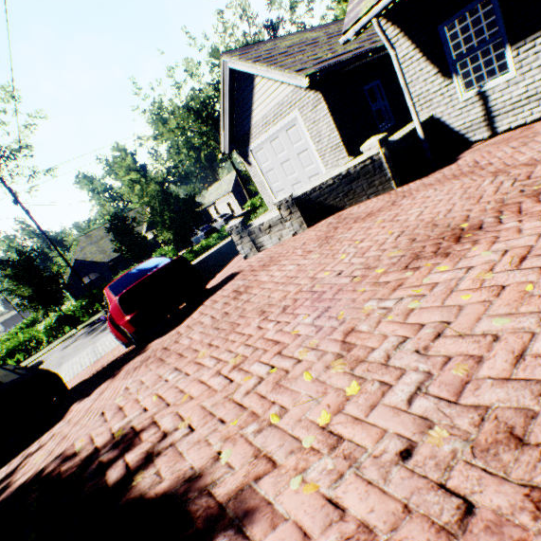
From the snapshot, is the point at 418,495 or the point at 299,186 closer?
the point at 418,495

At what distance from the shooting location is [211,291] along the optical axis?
7363 mm

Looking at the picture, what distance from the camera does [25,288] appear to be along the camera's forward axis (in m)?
21.5

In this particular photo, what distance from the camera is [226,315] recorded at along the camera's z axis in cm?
466

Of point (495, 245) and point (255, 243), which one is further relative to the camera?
point (255, 243)

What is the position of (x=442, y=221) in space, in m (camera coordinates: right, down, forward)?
(2.19, -0.62, 3.85)

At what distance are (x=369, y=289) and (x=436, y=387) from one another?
1449 millimetres

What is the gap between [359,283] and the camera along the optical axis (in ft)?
11.0

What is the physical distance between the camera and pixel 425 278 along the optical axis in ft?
9.29

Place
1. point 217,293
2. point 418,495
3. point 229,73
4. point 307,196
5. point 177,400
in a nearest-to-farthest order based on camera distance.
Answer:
point 418,495 → point 177,400 → point 217,293 → point 307,196 → point 229,73

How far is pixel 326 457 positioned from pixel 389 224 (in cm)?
370

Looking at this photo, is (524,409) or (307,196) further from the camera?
(307,196)

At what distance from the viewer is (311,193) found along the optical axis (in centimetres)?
668

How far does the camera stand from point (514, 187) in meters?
3.83

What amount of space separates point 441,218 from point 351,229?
58.9 inches

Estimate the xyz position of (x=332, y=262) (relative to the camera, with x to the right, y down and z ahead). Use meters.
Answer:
(0.88, -0.11, 4.33)

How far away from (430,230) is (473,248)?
90 cm

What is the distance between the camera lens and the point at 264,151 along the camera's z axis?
12.4 meters

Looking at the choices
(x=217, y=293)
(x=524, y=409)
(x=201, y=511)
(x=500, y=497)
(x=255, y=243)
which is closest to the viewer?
(x=500, y=497)

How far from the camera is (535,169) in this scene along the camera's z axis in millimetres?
4064

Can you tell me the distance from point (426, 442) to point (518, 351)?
78cm

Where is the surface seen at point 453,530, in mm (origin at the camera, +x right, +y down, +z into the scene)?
(725, 1029, 1185)

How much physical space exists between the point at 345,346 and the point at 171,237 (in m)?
17.0
